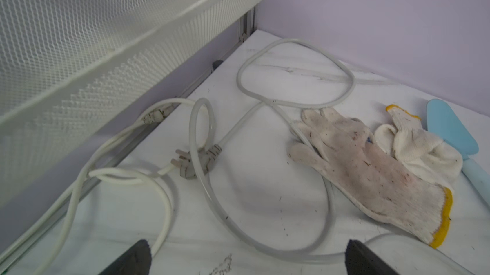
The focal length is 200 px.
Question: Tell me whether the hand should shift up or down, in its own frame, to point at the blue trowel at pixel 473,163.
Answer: down

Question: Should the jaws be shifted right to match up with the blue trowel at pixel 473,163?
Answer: yes

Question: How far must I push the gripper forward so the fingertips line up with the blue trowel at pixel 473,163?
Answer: 0.159 m

